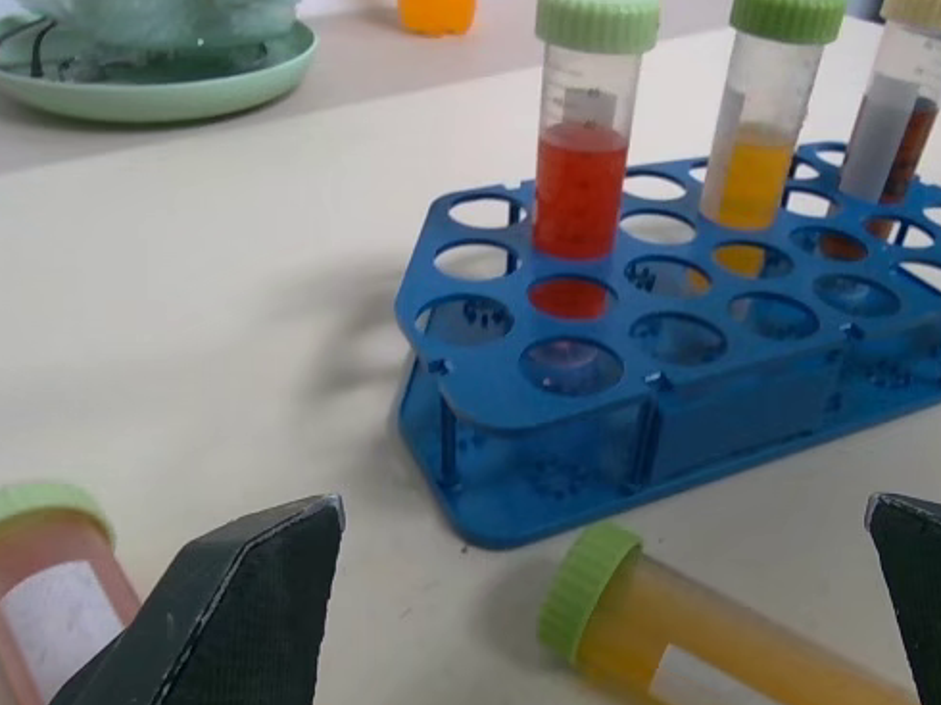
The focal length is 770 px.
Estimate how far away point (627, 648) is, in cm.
17.5
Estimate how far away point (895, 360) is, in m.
0.287
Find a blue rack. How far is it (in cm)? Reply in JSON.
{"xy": [546, 423], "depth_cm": 19.3}
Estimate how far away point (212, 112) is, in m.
0.434
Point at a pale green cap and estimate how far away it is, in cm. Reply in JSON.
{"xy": [588, 22], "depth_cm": 20.3}
